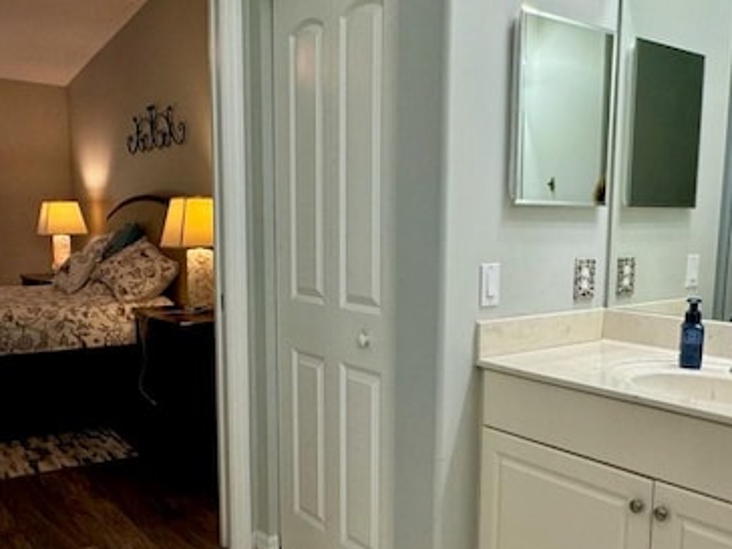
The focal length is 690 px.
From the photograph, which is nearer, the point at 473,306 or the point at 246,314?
the point at 473,306

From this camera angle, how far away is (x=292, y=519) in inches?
96.9

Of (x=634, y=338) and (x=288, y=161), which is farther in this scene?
(x=288, y=161)

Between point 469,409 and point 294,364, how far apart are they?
2.65 ft

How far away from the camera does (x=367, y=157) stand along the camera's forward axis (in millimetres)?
2015

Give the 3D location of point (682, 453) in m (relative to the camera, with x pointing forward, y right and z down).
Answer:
(1.34, 0.64, 0.36)

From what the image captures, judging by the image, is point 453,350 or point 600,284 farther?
point 600,284

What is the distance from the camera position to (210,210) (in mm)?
3977

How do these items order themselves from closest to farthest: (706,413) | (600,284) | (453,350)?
(706,413), (453,350), (600,284)

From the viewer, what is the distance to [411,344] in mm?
1842

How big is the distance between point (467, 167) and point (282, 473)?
4.52 ft

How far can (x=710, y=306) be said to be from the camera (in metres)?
1.91

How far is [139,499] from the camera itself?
305cm

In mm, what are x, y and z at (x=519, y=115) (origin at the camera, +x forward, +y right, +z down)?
(1805, 402, -408)

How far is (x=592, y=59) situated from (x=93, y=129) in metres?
5.47

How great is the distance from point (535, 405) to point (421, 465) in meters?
0.38

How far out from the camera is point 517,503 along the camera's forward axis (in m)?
1.70

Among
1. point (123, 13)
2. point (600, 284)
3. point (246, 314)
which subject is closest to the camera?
point (600, 284)

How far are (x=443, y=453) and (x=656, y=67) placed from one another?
4.23 ft

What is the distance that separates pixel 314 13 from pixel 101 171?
459 centimetres

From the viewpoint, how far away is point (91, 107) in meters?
6.49

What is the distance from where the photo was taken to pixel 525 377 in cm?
166

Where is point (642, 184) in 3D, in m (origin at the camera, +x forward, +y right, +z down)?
(2.07, 0.84, -0.27)
